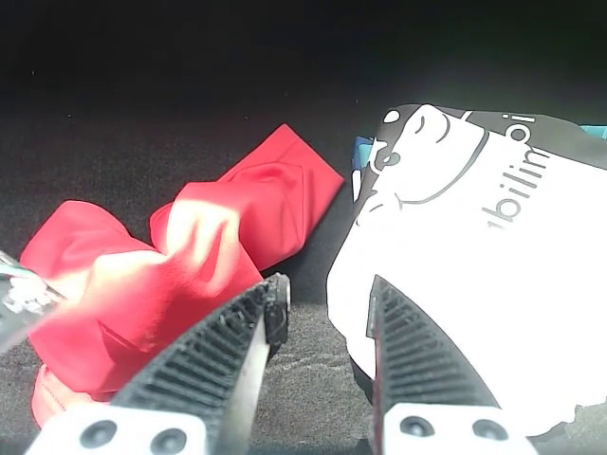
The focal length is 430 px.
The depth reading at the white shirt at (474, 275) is 23.2cm.
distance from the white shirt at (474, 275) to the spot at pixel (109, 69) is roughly 32.3cm
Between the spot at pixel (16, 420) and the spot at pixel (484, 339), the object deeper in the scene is the spot at pixel (16, 420).
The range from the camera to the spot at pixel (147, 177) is 34.0cm.
